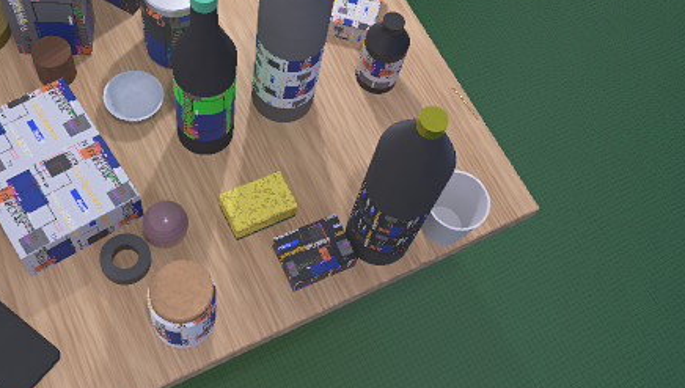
Work out how far the ball at pixel (165, 222) is from the camera's viewpoint. Answer in cm. Tell me briefly.
It's 99.1 cm away.
Determine the distance from pixel (484, 387) to pixel (377, 277). Answer in cm. Tell me briefly.
roughly 78.0 cm
Which object has the greater depth, pixel (484, 387) or pixel (377, 277)? Tell me briefly.
It would be pixel (484, 387).
Please verify whether the lens is less than 200 cm from the cylinder at pixel (54, 60). (yes/no)
yes
Is pixel (556, 198) nearer the camera than pixel (209, 143) is? (yes/no)
no
